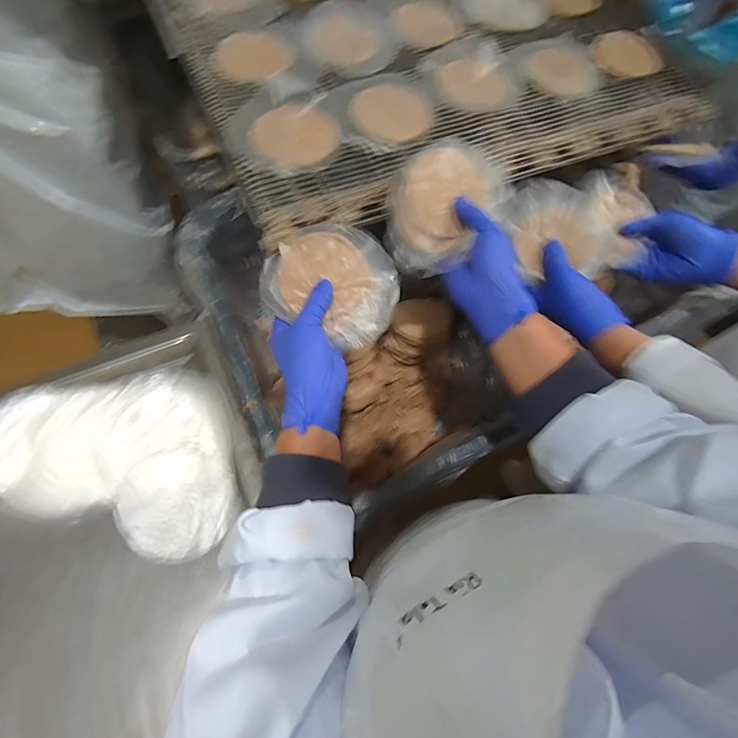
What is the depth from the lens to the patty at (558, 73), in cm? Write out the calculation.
Edges: (526, 73), (599, 73)
Real size across the view ≈ 9.1 cm
Size in pixels = 599 - 526 = 73 px
Focal length ≈ 370 px
Depth = focal length * real size / size in pixels = 370 * 9.1 / 73 = 46.1 cm
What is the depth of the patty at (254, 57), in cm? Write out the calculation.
Edges: (212, 57), (295, 57)
Real size across the view ≈ 9.8 cm
Size in pixels = 295 - 212 = 83 px
Depth = focal length * real size / size in pixels = 370 * 9.8 / 83 = 43.7 cm
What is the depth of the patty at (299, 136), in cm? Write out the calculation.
Edges: (247, 136), (341, 136)
Real size across the view ≈ 9.7 cm
Size in pixels = 341 - 247 = 94 px
Depth = focal length * real size / size in pixels = 370 * 9.7 / 94 = 38.2 cm
